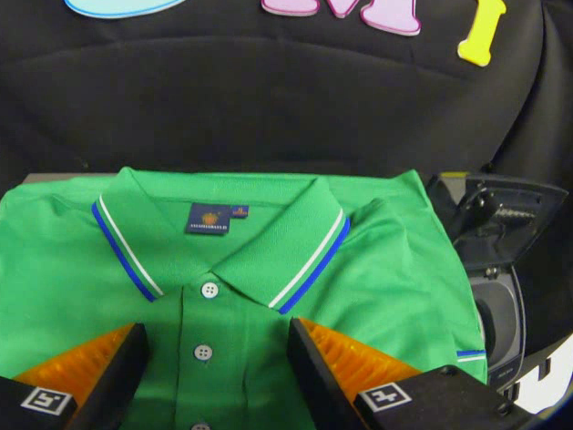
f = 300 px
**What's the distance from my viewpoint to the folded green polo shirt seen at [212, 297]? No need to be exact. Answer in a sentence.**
The camera is 162 millimetres from the folded green polo shirt seen at [212, 297].

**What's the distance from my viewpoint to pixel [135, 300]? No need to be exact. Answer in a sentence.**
The camera is 152 millimetres from pixel [135, 300].

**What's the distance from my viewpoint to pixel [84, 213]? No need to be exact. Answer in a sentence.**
The camera is 186 millimetres from pixel [84, 213].

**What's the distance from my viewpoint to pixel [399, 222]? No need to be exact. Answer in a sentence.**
The camera is 211 millimetres from pixel [399, 222].

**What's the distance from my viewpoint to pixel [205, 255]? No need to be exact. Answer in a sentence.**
The camera is 181 millimetres from pixel [205, 255].

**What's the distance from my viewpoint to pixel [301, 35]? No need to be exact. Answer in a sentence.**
The camera is 527 millimetres from pixel [301, 35].

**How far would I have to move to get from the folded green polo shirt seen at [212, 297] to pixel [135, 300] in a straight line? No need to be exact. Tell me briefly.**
Best guess: 47 millimetres.

